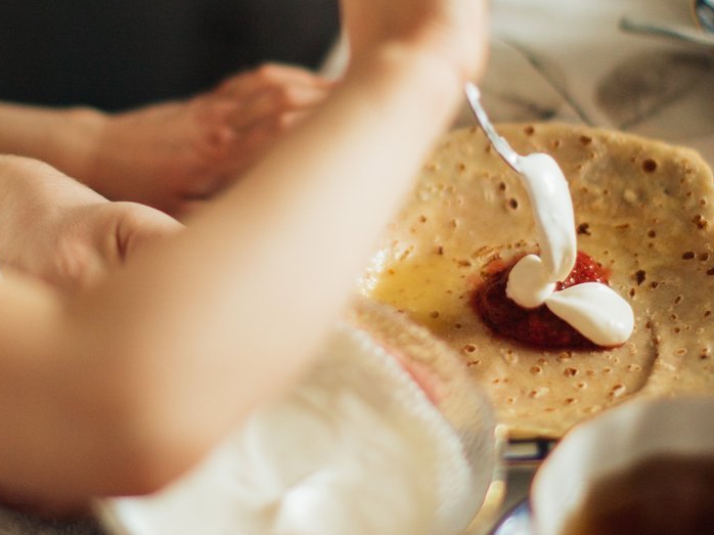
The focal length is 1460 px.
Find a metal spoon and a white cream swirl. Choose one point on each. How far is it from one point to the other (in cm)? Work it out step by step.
Metal spoon: at (489, 129), depth ≈ 65.7 cm
White cream swirl: at (561, 261), depth ≈ 63.7 cm
Difference across the image ≈ 6.6 cm
Depth difference = 65.7 - 63.7 = 2.0 cm
Straight-line distance = √(difference across the image² + depth difference²) = √(6.6² + 2.0²) = 6.9 cm
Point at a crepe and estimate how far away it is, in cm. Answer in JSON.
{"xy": [619, 231], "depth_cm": 68.6}
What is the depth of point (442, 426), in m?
0.531
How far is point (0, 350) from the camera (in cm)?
45.3
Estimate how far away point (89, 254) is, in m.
0.601
